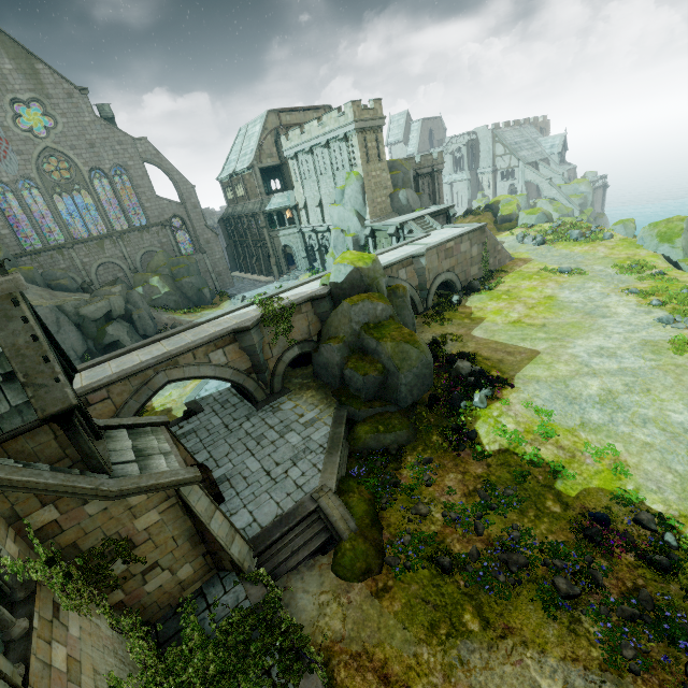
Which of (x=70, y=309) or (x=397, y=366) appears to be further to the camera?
(x=70, y=309)

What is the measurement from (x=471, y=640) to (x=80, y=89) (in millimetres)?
54562

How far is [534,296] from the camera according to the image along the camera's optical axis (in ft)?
85.9

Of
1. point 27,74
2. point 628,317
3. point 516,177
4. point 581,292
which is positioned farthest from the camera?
point 516,177

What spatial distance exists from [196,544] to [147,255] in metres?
42.7

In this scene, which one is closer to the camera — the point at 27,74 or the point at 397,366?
the point at 397,366

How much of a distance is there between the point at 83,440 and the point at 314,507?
7944 millimetres

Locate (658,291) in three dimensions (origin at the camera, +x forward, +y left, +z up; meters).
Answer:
(22.09, -20.20, 3.35)

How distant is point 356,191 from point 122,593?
34.6m

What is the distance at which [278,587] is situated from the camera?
430 inches

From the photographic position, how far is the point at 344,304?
62.5ft

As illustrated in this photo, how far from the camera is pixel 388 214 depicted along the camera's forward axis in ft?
121

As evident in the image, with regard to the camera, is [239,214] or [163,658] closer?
[163,658]

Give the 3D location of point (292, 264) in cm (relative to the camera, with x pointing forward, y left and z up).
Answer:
(5300, 787, 1217)

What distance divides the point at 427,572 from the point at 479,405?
7.61 m

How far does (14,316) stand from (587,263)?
36994 millimetres

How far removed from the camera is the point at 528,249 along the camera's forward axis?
3706cm

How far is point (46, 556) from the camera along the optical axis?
7.89m

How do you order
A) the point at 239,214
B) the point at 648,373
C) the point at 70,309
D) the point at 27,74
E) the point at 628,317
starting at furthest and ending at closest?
the point at 239,214, the point at 27,74, the point at 70,309, the point at 628,317, the point at 648,373

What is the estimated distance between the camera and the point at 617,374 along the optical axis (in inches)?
640

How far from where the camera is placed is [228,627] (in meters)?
9.71

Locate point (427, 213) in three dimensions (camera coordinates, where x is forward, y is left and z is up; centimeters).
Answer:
(3428, -830, 1302)

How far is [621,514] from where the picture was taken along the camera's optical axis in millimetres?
11656
